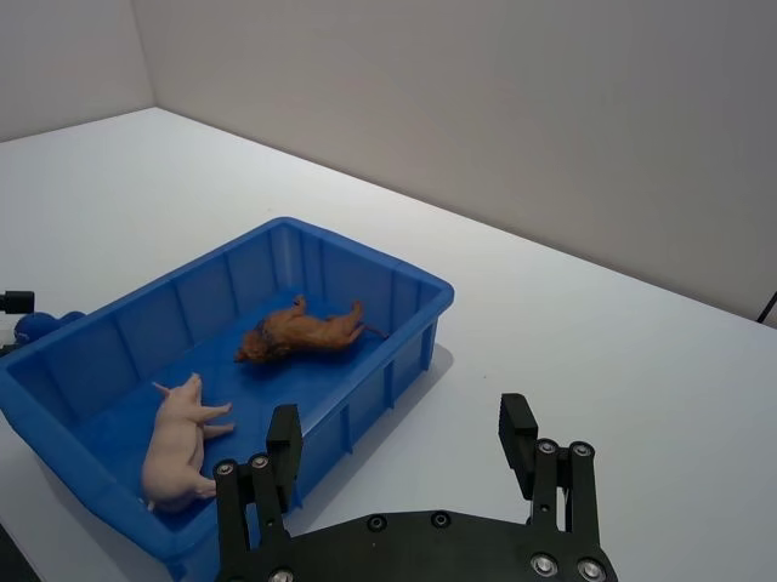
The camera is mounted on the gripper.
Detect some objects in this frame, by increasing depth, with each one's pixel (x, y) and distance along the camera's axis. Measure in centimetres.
- pink toy pig: [173, 479], 26.1 cm
- blue plastic bin: [83, 395], 31.3 cm
- blue round object: [33, 326], 34.1 cm
- brown toy lion: [283, 332], 36.2 cm

